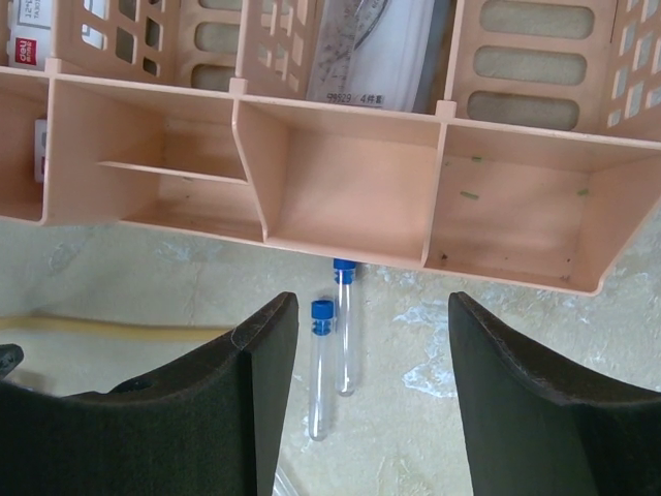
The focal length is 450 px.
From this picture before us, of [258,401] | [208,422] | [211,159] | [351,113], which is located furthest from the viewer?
[211,159]

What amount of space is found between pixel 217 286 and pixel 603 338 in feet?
0.744

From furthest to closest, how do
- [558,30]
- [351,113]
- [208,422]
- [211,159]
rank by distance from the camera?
[211,159] > [558,30] > [351,113] > [208,422]

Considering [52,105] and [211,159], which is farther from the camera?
[211,159]

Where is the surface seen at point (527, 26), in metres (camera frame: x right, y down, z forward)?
(0.104, -0.117, 0.227)

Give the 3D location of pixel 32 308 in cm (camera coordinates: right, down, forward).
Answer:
(-19.4, 4.0, 31.3)

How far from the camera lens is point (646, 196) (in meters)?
0.159

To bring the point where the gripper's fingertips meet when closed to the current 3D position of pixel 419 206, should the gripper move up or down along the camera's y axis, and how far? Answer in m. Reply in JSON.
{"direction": "up", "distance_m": 0.039}

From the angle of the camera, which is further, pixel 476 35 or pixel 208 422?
pixel 476 35

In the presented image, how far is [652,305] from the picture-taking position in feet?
0.739

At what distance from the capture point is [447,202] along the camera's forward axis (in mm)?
244

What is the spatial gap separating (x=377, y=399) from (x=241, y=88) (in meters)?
0.186

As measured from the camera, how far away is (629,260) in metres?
0.227

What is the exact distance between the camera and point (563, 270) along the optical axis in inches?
9.14

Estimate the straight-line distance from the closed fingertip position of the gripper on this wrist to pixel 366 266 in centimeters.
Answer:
11.2

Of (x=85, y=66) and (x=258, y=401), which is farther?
(x=85, y=66)

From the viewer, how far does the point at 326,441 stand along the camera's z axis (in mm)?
274

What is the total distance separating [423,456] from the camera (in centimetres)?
26.1

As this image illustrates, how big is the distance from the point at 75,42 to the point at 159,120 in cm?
6.3

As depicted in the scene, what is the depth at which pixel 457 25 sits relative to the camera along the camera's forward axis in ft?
0.535

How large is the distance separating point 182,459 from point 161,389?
0.014m

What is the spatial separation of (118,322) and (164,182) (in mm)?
99

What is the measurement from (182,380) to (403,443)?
0.717 feet

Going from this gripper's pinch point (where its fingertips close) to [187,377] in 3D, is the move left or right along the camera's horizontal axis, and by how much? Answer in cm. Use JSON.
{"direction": "left", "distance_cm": 3.9}

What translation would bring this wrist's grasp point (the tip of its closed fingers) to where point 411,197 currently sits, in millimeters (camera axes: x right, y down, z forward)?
(27, -43, 75)

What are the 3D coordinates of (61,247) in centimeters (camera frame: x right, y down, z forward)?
(-17.1, 0.0, 30.5)

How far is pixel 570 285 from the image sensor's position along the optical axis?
0.694ft
